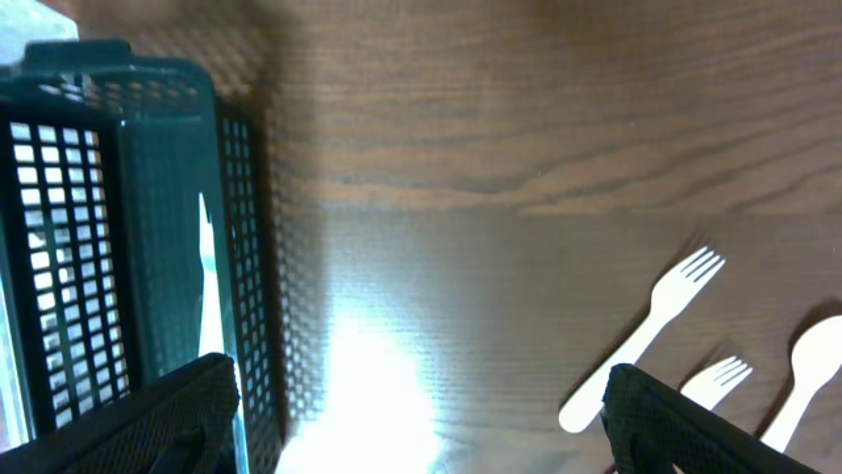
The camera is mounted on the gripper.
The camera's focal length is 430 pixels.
Operator: Of the two upright gridlines in a rule-of-thirds overlay, which one, left or right, is closer to the black basket at pixel <124, 140>?
A. left B. right
Robot: A
Operator: Which of the gripper's sides, left or right, faces the spoon at pixel <817, 354> from the wrist camera's view?
A. left B. right
Robot: B
Operator: In a horizontally flipped, selfie-style version of this photo, is the spoon at pixel <817, 354> on the left or right?
A. left B. right
Robot: A
Operator: With the gripper at the image centre, which of its sides is more likely to bump the black basket at pixel <124, 140>, right or left?
A. right B. left
Robot: B
